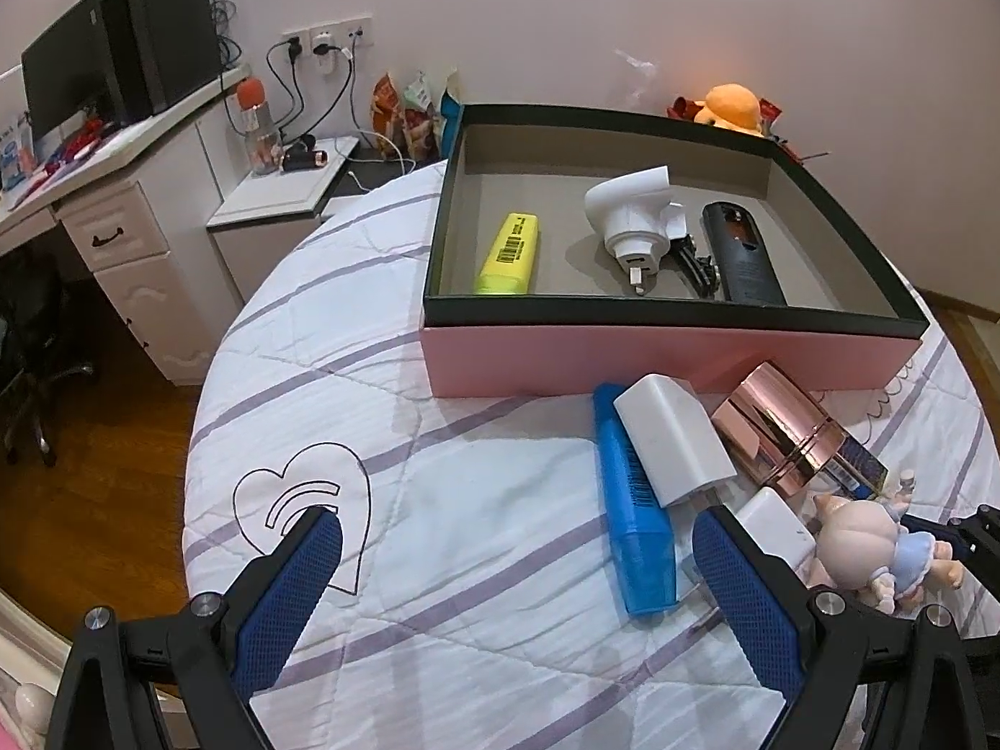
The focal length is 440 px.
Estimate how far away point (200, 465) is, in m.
0.174
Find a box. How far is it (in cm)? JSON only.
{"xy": [849, 324], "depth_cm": 17.3}
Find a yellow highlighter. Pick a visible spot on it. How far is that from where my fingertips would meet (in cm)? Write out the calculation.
Where the fingertips would meet: pixel (512, 500), depth ≈ 13.1 cm
Yellow highlighter: pixel (506, 272), depth ≈ 22.8 cm
Forward = object depth - fingertip depth = 22.8 - 13.1 = 9.7 cm
Right of the fingertips ≈ -0.4 cm
Down from the fingertips ≈ -9.3 cm
Straight-line distance = √(forward² + right² + down²) = √(9.7² + (-0.4)² + (-9.3)²) = 13.4 cm
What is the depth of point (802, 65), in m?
0.798
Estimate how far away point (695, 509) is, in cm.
17.2
